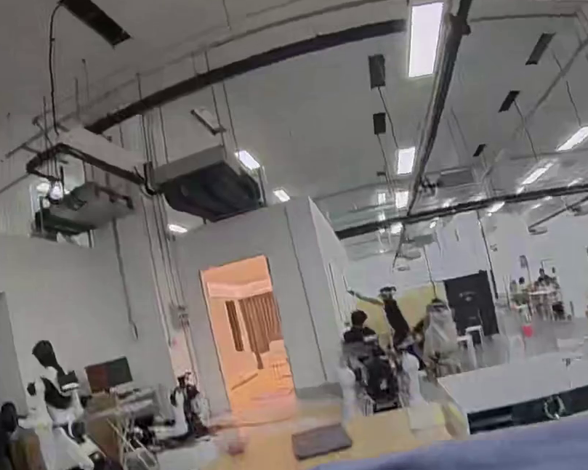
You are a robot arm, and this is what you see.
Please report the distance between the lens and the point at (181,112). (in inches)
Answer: ~284.2 in
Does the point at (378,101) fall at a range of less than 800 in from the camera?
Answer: yes
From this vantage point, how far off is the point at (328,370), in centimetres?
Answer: ~599.0 cm
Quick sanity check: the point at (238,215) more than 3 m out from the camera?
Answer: yes
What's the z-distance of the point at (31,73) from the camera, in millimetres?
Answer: ~4873 mm
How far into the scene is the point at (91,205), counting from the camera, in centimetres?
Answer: ~528.8 cm
